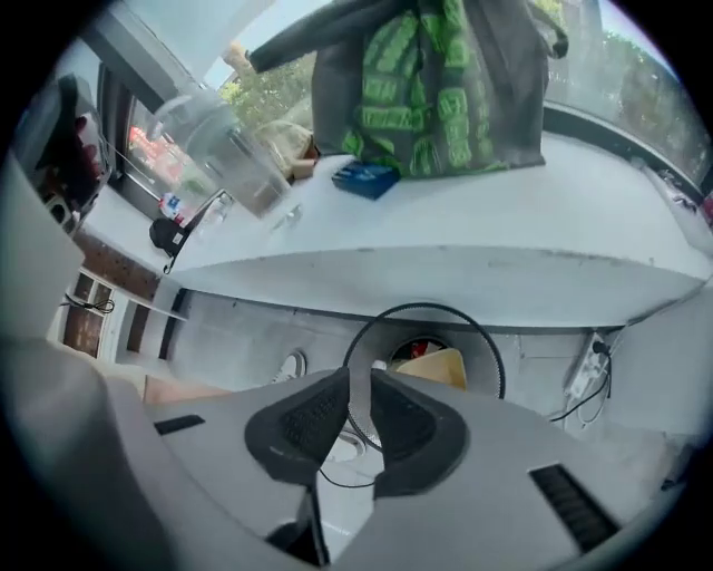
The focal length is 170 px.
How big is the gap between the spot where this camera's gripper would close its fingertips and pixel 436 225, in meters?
0.149

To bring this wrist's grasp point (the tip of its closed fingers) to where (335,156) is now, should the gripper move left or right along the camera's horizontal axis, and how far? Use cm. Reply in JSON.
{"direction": "left", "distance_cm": 4.4}

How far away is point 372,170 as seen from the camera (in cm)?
19.9

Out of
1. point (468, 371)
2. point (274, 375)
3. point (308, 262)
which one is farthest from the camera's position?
point (274, 375)

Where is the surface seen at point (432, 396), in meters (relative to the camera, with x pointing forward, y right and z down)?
(0.068, 0.035, 0.054)

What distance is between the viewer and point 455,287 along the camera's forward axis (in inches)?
7.96

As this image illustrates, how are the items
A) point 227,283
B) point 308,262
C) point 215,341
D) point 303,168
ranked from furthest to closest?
point 215,341
point 227,283
point 303,168
point 308,262

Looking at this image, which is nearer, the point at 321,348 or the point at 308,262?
the point at 308,262

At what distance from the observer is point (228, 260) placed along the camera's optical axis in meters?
0.296

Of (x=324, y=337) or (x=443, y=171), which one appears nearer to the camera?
(x=443, y=171)

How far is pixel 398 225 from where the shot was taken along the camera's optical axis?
17.2cm

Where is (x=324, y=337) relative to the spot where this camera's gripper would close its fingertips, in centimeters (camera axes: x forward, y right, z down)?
(47.0, -11.6, 13.6)

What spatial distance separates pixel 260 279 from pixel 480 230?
0.407m

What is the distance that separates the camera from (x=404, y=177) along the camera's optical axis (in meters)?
0.198

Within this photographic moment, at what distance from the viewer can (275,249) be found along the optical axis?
0.781ft

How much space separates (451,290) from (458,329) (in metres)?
0.296

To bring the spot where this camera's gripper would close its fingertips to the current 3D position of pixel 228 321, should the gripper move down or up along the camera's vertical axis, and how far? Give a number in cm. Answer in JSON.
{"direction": "down", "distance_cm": 16.0}

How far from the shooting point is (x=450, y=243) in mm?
142

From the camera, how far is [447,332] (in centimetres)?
44.4

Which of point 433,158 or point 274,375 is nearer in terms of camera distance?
point 433,158

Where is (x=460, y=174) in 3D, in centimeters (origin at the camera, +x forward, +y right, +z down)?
(16.6, 12.5, -13.6)

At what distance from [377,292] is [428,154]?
206 millimetres

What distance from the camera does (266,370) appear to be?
23.80 inches

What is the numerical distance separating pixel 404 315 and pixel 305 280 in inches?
9.45

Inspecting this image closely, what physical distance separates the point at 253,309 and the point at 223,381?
1.432 feet

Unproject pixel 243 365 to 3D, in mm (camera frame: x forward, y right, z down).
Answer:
(657, -550, 383)

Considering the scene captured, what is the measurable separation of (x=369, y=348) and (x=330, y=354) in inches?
5.56
